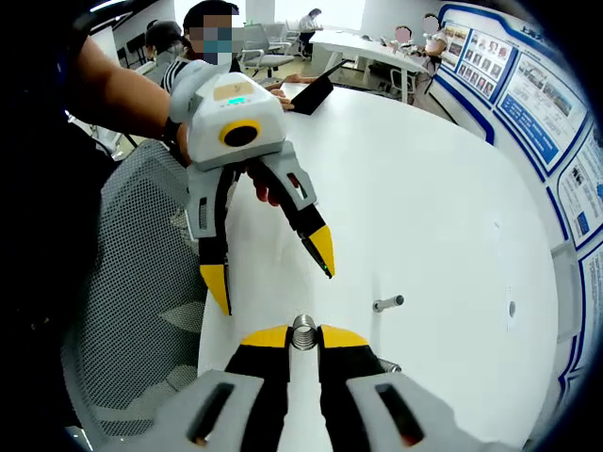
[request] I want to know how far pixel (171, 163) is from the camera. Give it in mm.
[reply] about 187 millimetres
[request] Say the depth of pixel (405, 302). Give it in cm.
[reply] about 24.0 centimetres
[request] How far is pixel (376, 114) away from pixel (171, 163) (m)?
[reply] about 0.510 metres
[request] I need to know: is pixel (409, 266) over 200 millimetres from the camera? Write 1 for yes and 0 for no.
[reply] 1
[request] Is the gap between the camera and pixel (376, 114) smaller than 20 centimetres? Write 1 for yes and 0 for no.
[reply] 0
